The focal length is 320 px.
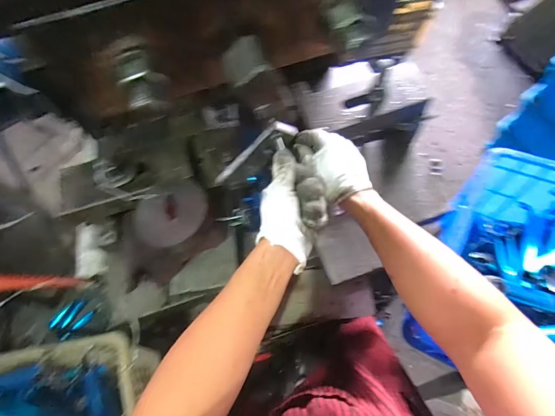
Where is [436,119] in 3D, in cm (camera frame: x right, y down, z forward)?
(79.1, -44.3, 158.6)

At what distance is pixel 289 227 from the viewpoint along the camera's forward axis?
331 mm

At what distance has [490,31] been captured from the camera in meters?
1.914

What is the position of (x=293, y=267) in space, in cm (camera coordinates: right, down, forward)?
(1.7, 6.3, 33.4)

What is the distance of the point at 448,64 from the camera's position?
177.2cm

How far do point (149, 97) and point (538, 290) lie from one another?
580 millimetres

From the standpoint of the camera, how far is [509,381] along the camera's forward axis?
0.836 ft

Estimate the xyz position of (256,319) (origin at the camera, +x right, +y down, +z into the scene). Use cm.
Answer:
(-2.1, 11.0, 31.4)

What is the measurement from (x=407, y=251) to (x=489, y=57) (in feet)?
6.936

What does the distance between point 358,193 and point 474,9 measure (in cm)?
229.0

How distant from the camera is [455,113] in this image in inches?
60.69

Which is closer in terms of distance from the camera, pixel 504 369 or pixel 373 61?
pixel 504 369

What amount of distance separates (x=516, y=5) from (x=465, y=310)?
2394 millimetres

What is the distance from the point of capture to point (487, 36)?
75.00 inches

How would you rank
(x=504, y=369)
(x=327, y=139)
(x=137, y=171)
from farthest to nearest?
(x=137, y=171) → (x=327, y=139) → (x=504, y=369)

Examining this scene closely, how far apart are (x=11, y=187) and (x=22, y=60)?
54.6cm

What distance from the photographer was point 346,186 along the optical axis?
1.254 feet

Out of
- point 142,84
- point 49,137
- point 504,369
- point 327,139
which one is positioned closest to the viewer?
point 142,84

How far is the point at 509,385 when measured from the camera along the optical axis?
254 mm

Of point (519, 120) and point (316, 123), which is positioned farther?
point (519, 120)

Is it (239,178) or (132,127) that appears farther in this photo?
(132,127)

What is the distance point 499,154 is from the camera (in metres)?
0.545

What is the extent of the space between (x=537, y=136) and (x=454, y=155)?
345mm
